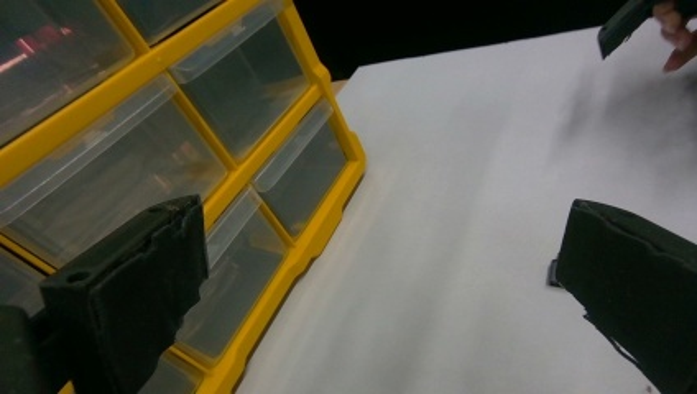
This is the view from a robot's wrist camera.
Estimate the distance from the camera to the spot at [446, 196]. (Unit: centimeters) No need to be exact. 34
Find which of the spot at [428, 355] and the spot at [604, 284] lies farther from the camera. spot at [428, 355]
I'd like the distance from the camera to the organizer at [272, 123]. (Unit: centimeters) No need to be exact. 30
